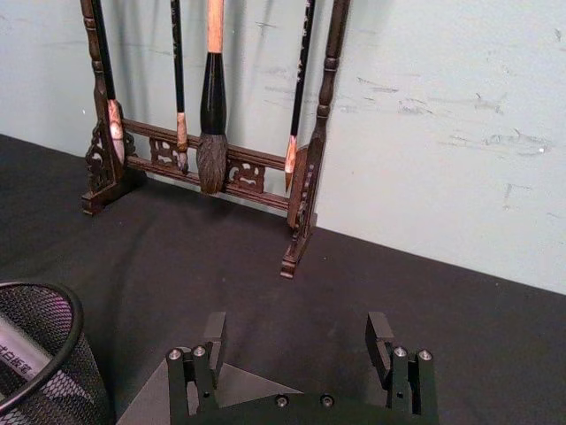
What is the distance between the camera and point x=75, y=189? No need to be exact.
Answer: 46 cm
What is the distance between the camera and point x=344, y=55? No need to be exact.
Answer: 33 cm
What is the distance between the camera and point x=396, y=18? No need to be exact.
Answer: 30 cm
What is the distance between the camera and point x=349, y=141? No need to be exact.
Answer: 37 cm
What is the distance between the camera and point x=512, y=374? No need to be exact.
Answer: 29 cm
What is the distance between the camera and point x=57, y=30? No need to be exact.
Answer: 44 cm
